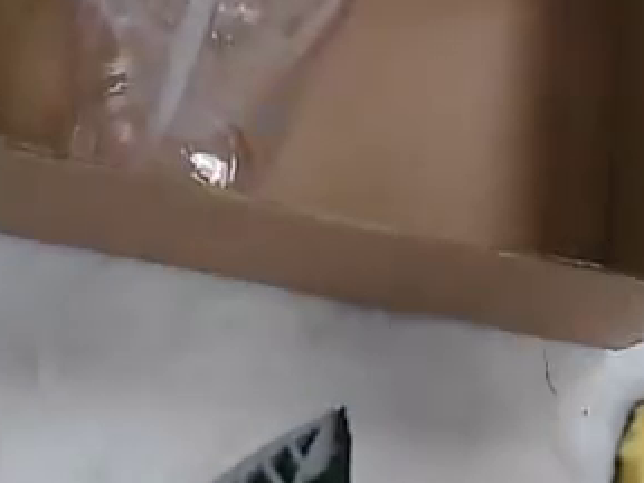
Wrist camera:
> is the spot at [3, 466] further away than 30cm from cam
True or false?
False
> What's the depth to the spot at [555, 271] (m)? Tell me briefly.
The z-distance from the camera to the spot at [555, 271] is 0.220m.
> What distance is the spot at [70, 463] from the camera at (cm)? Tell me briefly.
From the lens, the spot at [70, 463] is about 23.5cm away.
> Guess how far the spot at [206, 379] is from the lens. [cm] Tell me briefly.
The spot at [206, 379] has a depth from the camera of 25.1cm.
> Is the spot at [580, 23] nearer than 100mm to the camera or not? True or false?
False
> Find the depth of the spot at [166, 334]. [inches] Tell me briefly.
The range from the camera to the spot at [166, 334] is 10.0in.
